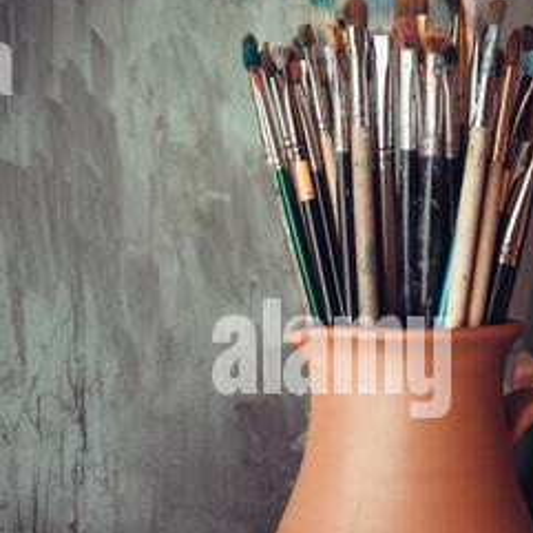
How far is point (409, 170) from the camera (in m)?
0.61
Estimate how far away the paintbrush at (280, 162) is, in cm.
63.7
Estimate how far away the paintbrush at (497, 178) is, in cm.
61.2
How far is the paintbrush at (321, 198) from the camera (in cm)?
63.0
